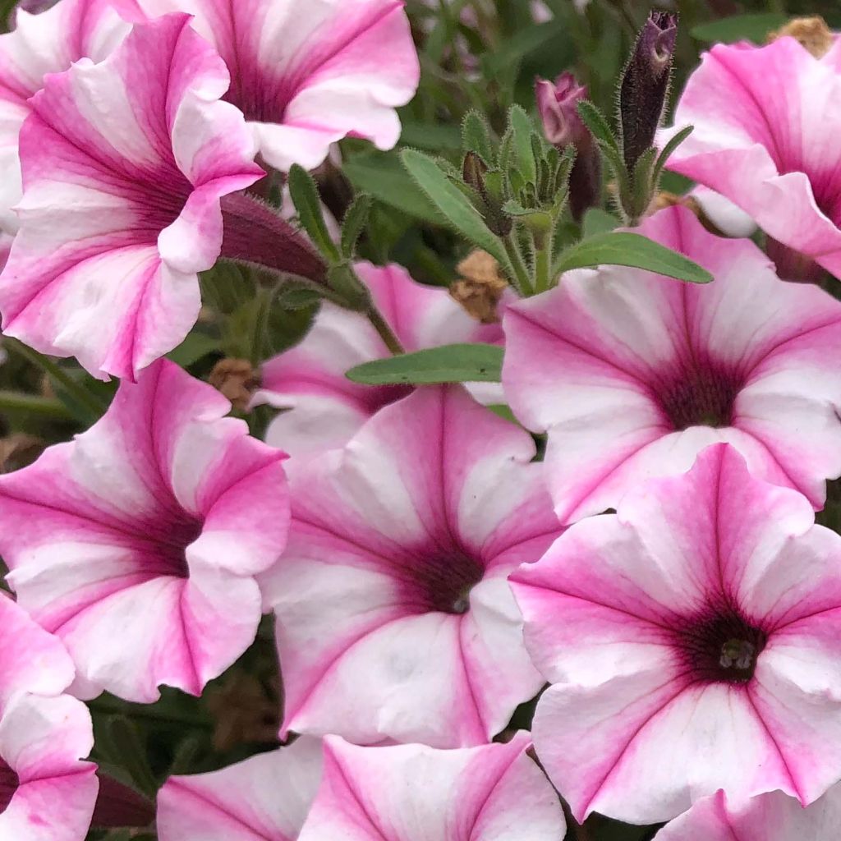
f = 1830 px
The furled bud at (645, 85) is how far from the camera?
29.3 centimeters

Please give distance of the brown wilted bloom at (242, 713) from the furled bud at (645, 85).
13.1 centimeters

From where this photo was taken, how far away is the brown wilted bloom at (242, 713)?
32.9 centimeters

Quick one: depth of the green leaf at (631, 256)?
28.0 centimeters

